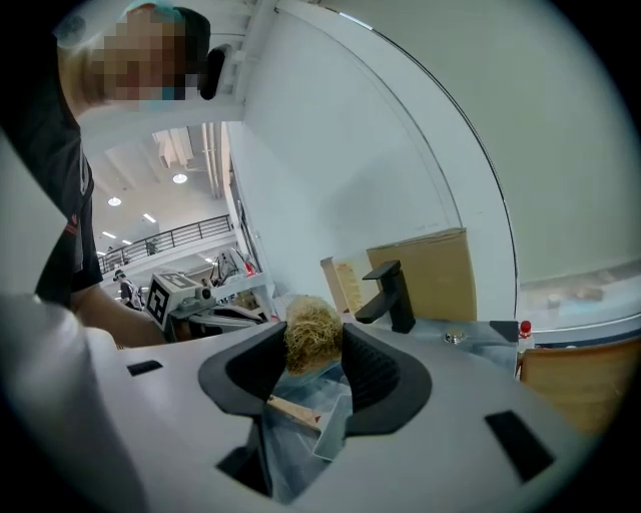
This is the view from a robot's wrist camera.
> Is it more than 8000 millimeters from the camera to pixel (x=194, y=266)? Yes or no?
no
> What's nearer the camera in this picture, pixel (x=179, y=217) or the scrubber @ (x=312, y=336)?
scrubber @ (x=312, y=336)
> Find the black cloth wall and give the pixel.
no black cloth wall visible
